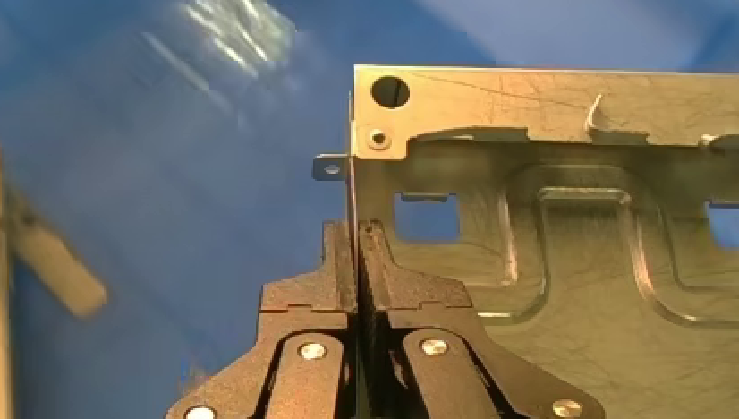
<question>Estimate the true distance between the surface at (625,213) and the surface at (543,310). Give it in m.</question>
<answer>Somewhere around 0.031 m.</answer>
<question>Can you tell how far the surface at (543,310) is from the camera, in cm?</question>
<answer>Looks like 16.9 cm.</answer>
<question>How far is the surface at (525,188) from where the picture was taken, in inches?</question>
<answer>Its depth is about 7.0 in.</answer>
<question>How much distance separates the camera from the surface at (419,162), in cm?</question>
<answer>Estimated at 17.3 cm.</answer>
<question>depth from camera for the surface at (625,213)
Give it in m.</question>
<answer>0.179 m or so.</answer>
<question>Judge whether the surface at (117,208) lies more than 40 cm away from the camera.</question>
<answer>Nope.</answer>
